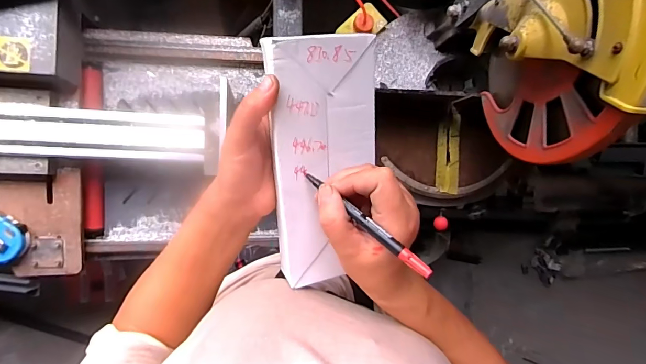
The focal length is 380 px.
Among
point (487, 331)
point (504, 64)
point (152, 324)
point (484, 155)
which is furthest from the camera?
point (487, 331)

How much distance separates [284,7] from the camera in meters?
0.770

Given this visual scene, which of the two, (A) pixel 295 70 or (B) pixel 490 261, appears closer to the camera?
(A) pixel 295 70

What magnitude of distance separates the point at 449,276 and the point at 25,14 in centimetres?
157.4

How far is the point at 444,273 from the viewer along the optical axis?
1601 mm

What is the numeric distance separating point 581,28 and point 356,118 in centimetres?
31.2

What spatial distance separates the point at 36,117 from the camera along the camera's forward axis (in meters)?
0.600

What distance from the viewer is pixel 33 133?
1.966ft

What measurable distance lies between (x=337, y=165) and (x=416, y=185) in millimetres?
495

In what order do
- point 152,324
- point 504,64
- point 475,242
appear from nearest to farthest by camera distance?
point 152,324 < point 504,64 < point 475,242

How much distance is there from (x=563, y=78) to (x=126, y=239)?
0.752 metres

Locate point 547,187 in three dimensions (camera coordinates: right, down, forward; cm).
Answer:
(87.6, 2.2, 146.7)

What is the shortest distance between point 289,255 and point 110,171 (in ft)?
1.669

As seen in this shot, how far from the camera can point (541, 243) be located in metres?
1.530

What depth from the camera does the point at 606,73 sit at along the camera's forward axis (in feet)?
1.325

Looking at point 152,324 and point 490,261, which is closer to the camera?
point 152,324

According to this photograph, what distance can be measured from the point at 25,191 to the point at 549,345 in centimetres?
187.3

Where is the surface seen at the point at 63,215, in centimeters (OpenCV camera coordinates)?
(-44.3, 5.7, 64.2)

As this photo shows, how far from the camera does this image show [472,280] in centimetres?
161.9

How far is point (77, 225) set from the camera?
64.5 cm

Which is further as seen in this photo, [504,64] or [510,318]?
[510,318]

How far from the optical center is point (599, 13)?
0.410 m

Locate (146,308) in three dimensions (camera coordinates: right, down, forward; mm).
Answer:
(-172, 123, 368)
